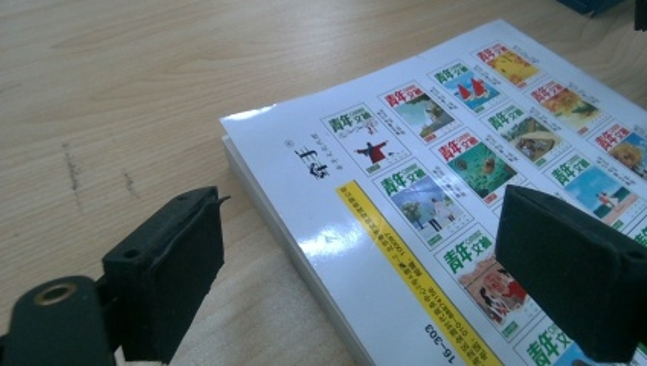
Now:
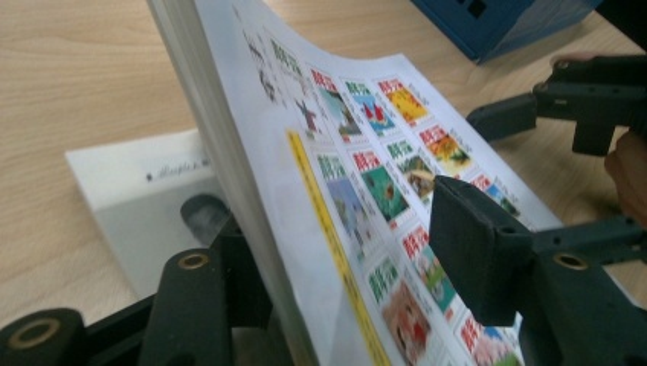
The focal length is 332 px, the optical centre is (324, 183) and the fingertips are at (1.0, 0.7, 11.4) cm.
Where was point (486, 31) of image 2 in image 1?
out of view
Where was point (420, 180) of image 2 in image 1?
[533, 142]
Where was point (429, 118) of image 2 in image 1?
[542, 75]
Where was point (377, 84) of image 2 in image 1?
[476, 55]
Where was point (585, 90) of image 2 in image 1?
out of view
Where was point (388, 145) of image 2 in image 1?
[490, 118]
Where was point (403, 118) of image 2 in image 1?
[510, 81]
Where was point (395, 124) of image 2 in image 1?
[500, 91]
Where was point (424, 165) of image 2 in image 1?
[539, 125]
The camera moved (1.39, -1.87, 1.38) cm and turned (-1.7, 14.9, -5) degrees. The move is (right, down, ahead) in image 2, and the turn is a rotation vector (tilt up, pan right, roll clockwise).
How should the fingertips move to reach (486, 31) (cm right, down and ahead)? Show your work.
Match in image 1: out of view, so can't triangulate
Estimated depth ≈ 24.9 cm
Right of the camera ≈ 12.3 cm
Down from the camera ≈ -11.5 cm
From the fingertips = (right, down, depth) - fingertips = (12.3, -11.5, 24.9) - (1.0, 0.7, 11.4) = (11.3, -12.2, 13.5) cm
Would closing now pinch that exact spot? no
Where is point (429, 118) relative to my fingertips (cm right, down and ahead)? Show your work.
Match in image 1: (542, 75)
Lens distortion: small
With the camera's turn undone = (542, 75) rotated by (1.7, -14.9, 5) degrees = (443, 92)
Shift in y = 92 - 118 = -26 px
Pixels from centre = 92 - 183 = -91 px
Depth = (focal length * move down - pixels from centre * move ahead) / shift = (332 * (-1.87) - (-91) * 1.38) / (-26) = (-620.84 - (-125.58)) / (-26) = -495.26 / (-26) = 19.0 cm
Right of the camera = (x - centre x) * depth / focal length = (429 - 324) * 19.0 / 332 = 6.0 cm
Down from the camera = (y - centre y) * depth / focal length = (118 - 183) * 19.0 / 332 = -3.7 cm
From the fingertips = (right, down, depth) - fingertips = (6.0, -3.7, 19.0) - (1.0, 0.7, 11.4) = (5.0, -4.4, 7.6) cm
Would closing now pinch that exact spot? no
